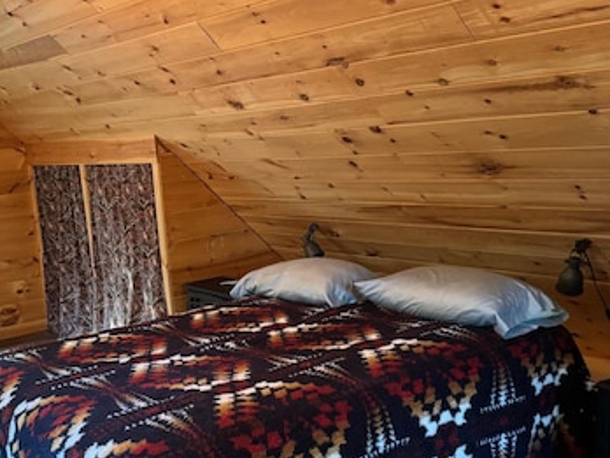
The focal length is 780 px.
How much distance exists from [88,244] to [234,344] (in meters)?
2.63

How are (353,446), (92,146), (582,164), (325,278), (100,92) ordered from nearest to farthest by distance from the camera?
(353,446) → (582,164) → (325,278) → (100,92) → (92,146)

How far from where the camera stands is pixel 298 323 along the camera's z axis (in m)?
3.20

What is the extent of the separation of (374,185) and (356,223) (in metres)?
0.47

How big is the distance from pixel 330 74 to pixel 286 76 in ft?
0.74

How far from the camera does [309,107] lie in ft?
10.8

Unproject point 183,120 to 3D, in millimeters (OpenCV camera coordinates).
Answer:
(-627, -554, 4020)

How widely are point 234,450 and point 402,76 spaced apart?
1432 millimetres

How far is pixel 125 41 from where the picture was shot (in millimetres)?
3471

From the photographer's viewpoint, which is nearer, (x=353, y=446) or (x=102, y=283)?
(x=353, y=446)

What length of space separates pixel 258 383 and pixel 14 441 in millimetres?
789

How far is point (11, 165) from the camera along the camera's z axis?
18.5 ft

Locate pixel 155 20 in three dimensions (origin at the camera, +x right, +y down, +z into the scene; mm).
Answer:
(-609, -839, 3190)

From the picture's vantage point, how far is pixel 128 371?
8.57 ft

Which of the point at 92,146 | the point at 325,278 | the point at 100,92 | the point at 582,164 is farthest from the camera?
the point at 92,146

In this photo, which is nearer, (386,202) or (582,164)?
(582,164)

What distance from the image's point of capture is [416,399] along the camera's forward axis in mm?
2488

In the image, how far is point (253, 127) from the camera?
3698 mm

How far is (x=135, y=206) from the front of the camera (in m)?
4.74

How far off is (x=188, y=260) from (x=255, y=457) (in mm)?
2702

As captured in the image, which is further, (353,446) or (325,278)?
(325,278)

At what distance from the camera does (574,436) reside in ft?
9.78

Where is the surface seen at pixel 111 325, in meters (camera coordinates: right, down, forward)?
(-1.31, 0.65, 5.15)
